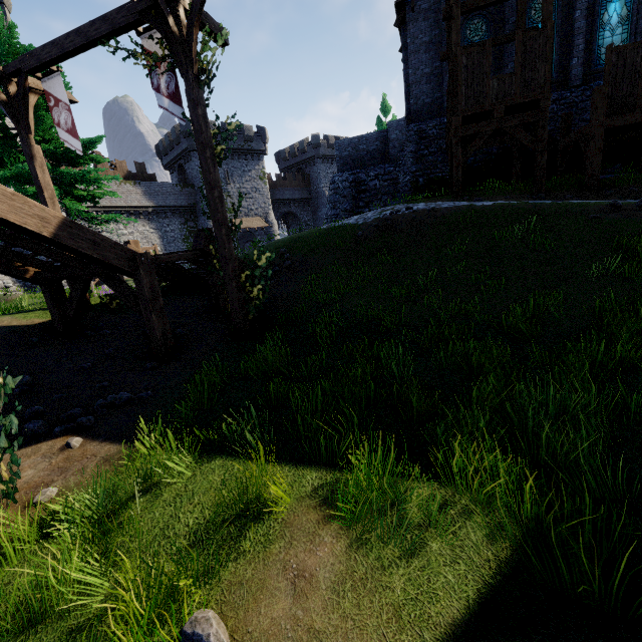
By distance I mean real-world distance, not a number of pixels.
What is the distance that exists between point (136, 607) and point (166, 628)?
341 millimetres

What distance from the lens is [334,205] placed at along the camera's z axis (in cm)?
1978

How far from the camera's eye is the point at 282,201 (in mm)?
50438

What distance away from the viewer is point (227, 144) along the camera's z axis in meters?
7.87

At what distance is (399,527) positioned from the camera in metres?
2.78

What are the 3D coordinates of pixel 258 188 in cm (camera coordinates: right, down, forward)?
(-867, -1837, 4438)

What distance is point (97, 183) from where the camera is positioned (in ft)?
39.5

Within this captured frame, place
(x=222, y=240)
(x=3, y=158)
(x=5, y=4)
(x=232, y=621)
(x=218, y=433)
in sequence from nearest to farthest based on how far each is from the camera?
(x=232, y=621) → (x=218, y=433) → (x=222, y=240) → (x=3, y=158) → (x=5, y=4)

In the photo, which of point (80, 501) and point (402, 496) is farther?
point (80, 501)

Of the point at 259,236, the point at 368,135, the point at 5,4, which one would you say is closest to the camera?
the point at 368,135

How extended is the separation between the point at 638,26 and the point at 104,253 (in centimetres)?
2456

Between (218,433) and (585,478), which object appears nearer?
(585,478)

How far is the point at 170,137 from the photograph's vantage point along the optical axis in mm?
40312

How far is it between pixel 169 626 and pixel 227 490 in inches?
49.9

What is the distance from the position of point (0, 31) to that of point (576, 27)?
934 inches

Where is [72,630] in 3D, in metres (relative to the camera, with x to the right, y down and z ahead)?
(-1.80, 2.24, 2.32)

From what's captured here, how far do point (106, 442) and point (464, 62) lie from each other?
16030 mm

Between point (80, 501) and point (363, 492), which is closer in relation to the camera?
point (363, 492)

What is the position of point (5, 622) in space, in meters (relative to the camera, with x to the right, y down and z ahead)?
(-2.40, 2.29, 2.44)

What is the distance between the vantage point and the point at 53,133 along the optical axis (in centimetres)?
1191

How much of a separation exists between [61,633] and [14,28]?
17.3m

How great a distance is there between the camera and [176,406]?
217 inches

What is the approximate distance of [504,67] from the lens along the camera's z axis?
16875mm
